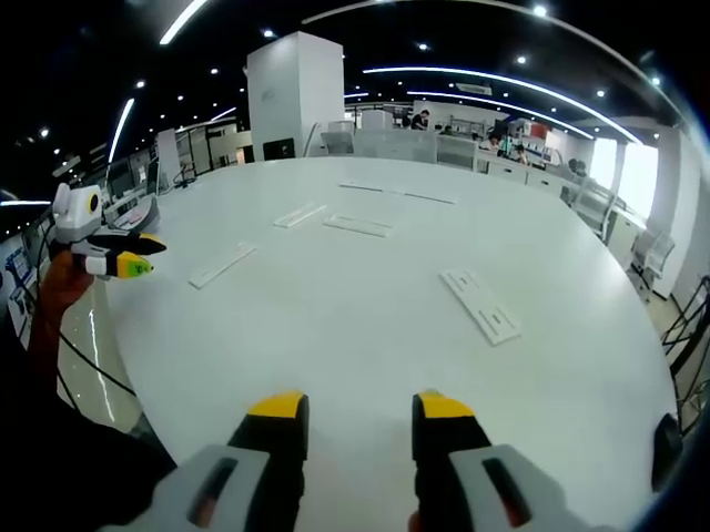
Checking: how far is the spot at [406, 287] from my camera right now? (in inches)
9

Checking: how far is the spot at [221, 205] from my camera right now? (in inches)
20

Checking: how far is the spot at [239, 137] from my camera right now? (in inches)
184

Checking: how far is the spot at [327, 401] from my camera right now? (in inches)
5

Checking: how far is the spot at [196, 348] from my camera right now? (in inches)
6

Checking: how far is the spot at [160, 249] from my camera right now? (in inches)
9

